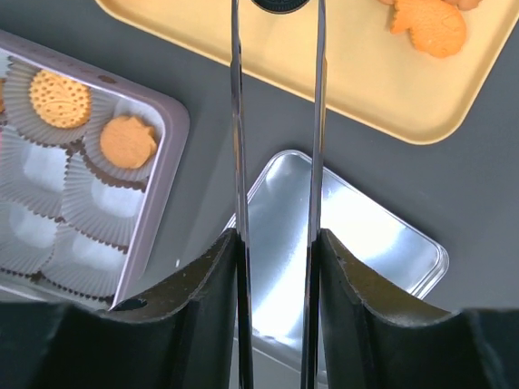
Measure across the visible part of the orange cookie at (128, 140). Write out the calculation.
Physical size ≈ 4.1 cm
Edge pixels: (128, 116), (128, 169)
Size in the image = 169 - 116 = 53 px
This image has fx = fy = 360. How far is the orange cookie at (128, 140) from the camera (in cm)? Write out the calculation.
Distance = focal length · physical size / size in the image = 360 · 4.1 / 53 = 27.8 cm
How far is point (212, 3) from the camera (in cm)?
26.8
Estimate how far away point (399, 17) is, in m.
0.256
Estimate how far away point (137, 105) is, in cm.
28.1
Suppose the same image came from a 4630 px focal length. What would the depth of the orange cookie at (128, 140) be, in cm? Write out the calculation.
Distance = focal length · physical size / size in the image = 4630 · 4.1 / 53 = 358.2 cm
